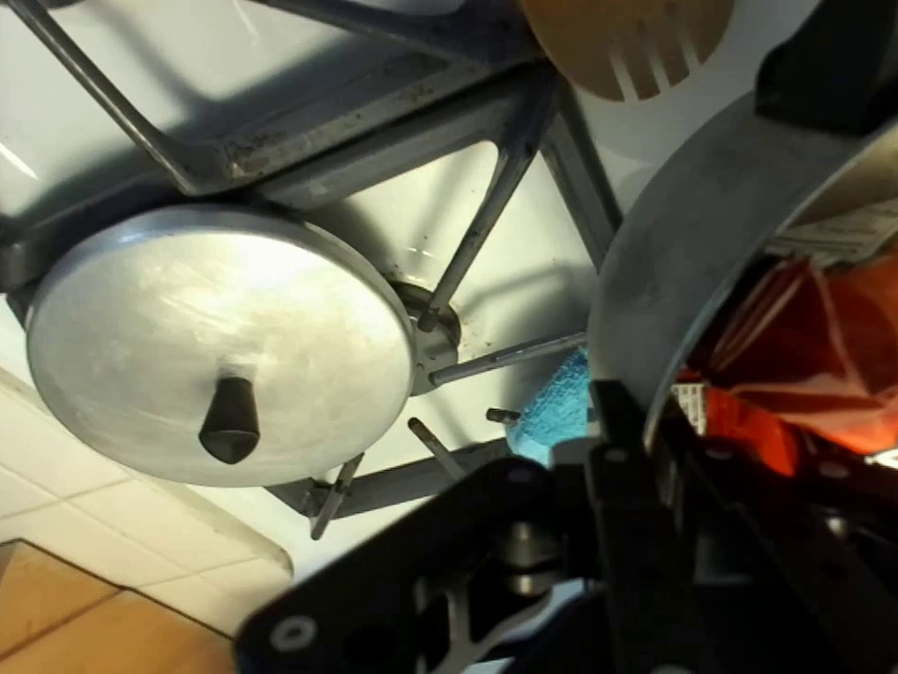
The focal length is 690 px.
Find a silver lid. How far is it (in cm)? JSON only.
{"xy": [185, 346], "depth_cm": 26.7}
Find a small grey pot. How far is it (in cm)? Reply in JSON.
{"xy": [691, 243], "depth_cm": 14.0}
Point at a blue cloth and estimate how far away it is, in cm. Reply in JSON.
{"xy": [560, 406], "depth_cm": 30.8}
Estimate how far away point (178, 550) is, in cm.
46.4
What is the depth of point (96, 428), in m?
0.298
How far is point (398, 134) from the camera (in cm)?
24.9
